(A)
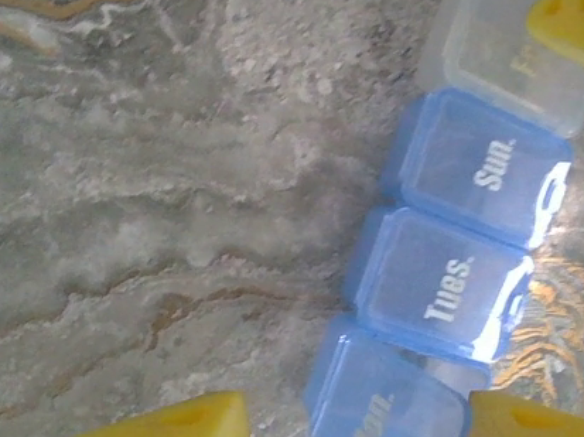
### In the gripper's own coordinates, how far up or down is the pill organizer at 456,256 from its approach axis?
0.9 cm up

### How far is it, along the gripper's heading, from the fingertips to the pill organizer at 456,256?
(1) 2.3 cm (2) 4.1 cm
2

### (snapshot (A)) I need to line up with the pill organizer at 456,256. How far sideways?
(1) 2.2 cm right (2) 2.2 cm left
1

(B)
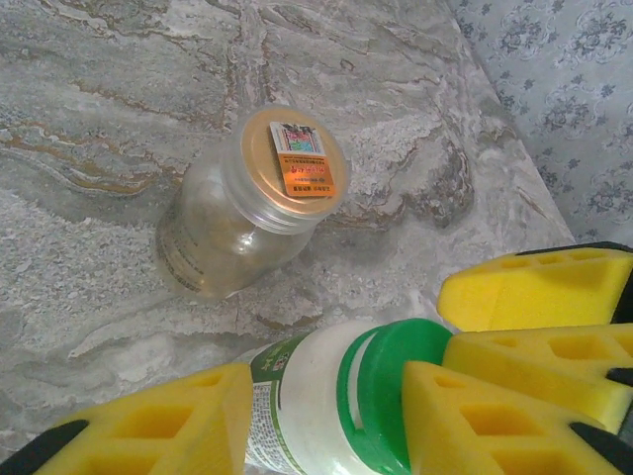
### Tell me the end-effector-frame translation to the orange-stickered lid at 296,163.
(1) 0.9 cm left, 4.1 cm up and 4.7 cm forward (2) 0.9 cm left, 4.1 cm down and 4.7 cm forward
1

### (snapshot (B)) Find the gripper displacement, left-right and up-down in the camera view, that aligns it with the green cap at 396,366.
1.7 cm right and 0.2 cm up

